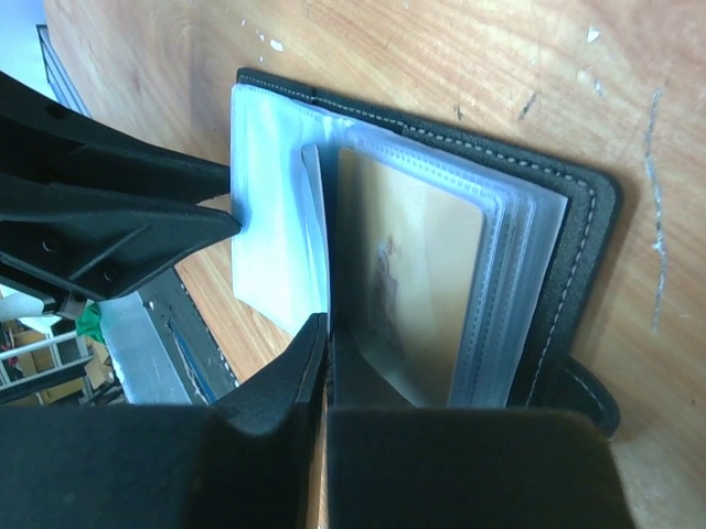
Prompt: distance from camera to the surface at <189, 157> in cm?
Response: 20.4

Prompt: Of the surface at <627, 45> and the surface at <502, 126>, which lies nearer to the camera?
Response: surface at <627, 45>

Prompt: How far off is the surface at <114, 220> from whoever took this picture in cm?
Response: 18.5

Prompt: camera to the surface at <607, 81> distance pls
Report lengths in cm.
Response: 8.5

